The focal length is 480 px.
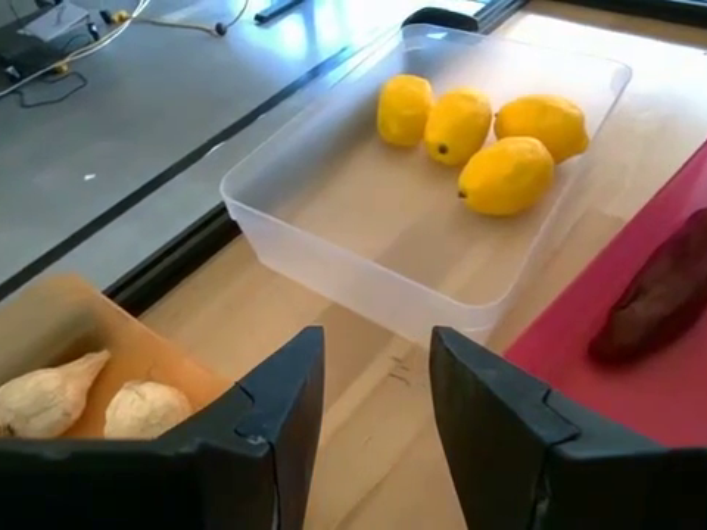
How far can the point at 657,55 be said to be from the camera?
474 millimetres

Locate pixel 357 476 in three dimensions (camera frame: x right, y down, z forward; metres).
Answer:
(0.002, 0.108, 0.243)

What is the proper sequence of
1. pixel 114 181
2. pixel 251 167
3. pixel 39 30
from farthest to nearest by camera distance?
pixel 39 30 → pixel 114 181 → pixel 251 167

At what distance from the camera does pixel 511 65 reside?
39.2 cm

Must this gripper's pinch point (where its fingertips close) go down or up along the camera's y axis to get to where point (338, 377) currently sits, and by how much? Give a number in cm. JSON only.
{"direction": "down", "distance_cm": 4.6}

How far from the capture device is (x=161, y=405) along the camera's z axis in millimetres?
234

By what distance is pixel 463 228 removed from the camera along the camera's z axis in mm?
345

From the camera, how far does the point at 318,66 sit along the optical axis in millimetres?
2224

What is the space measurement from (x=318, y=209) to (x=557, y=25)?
36.7cm

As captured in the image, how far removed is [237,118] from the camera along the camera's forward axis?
2010mm

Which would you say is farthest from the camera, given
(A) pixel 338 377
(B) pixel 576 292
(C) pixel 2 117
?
(C) pixel 2 117

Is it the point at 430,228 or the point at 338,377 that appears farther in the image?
the point at 430,228

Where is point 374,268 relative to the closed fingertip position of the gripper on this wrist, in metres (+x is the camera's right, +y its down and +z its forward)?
(0.006, -0.018, 0.143)

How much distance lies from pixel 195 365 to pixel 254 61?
235.5cm

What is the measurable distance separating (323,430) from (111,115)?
7.480ft

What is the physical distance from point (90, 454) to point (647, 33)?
0.620 meters

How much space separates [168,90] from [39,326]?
2229mm

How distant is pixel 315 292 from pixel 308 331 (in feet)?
0.706

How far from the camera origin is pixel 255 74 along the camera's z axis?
2229 millimetres

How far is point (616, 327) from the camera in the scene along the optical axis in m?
0.264

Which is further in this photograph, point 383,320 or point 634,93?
point 634,93

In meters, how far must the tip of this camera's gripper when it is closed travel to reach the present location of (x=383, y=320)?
0.183

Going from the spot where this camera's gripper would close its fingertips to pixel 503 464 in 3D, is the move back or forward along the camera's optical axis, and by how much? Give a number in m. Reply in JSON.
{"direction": "back", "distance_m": 0.039}

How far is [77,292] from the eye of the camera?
260 millimetres

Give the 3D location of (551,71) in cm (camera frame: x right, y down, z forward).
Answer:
(15.4, -15.1, 37.8)

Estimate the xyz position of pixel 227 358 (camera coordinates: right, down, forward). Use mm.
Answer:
(-78, 58, 291)
